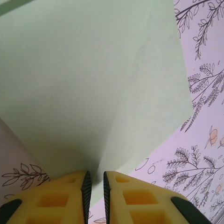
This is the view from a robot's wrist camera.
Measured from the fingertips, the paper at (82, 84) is 49 millimetres away.
